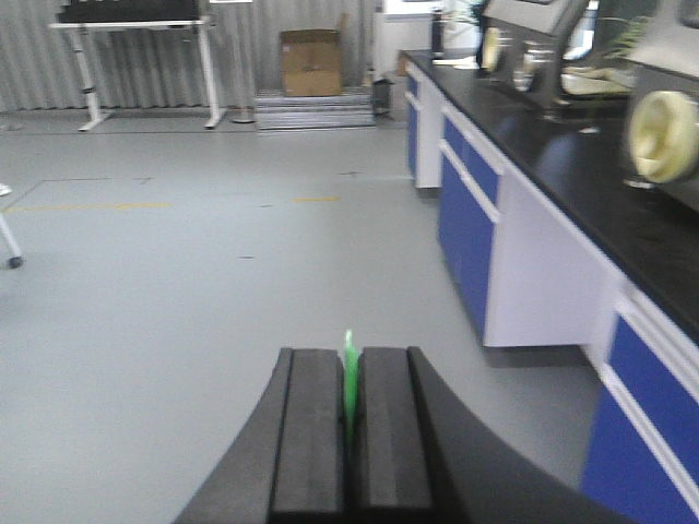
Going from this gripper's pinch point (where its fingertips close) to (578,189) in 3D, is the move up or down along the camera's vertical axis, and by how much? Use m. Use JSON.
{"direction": "up", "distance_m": 0.139}

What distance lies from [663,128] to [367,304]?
4.296 feet

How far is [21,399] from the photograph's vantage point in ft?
5.350

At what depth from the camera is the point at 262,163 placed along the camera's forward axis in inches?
143.63

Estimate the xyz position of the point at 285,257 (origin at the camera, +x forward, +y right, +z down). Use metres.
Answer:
(2.423, -0.285, 0.055)

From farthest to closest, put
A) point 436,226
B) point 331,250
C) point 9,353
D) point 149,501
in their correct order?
point 436,226, point 331,250, point 9,353, point 149,501

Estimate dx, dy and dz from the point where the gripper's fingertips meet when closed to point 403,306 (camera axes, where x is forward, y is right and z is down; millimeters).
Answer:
(1932, 208, 204)

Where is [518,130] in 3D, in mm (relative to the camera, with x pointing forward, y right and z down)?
(1469, 459, -312)

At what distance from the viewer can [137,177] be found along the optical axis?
134.19 inches

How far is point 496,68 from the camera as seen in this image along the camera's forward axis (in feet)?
6.490

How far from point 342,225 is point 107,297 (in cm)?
112.7

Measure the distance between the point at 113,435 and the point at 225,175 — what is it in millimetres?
2166

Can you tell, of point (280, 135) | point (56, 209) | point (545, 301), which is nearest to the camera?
point (545, 301)

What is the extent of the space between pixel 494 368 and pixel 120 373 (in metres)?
1.187

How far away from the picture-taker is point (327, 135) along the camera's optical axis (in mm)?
4228

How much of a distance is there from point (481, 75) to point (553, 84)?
737 millimetres

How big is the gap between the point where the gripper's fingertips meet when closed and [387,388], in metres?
0.025

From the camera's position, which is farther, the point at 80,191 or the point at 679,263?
the point at 80,191

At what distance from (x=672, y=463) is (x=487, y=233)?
936mm

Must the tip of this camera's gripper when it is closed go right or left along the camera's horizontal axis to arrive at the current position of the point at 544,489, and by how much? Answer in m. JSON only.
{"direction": "right", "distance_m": 0.026}

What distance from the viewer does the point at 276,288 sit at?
85.66 inches

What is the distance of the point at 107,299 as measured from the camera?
2115 mm

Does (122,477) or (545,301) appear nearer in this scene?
(122,477)

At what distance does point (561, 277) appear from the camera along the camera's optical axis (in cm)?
160.5

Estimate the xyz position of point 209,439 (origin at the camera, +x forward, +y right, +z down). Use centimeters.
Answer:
(147.9, -38.1, 53.1)

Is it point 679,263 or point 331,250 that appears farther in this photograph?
point 331,250

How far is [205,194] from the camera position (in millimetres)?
3124
